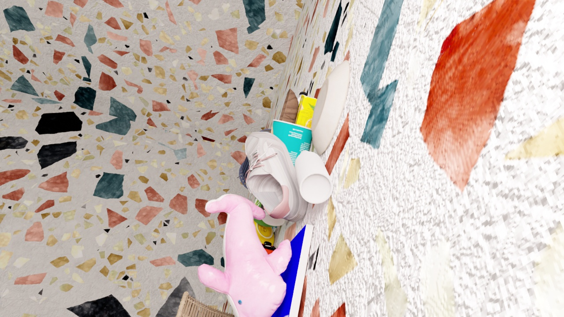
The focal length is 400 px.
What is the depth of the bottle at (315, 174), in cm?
71.4
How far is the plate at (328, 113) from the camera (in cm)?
78.6
